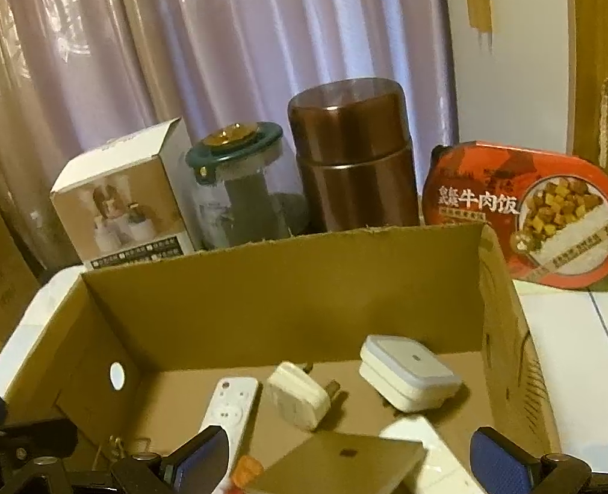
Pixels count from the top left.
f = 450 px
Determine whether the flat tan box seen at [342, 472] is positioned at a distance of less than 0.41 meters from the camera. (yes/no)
yes

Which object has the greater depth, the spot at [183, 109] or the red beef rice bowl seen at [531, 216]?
the spot at [183, 109]

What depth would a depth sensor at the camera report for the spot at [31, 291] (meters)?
1.129 meters

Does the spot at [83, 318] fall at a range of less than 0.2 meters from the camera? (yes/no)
no

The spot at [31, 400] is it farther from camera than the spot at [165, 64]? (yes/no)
no

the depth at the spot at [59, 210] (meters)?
0.419 meters

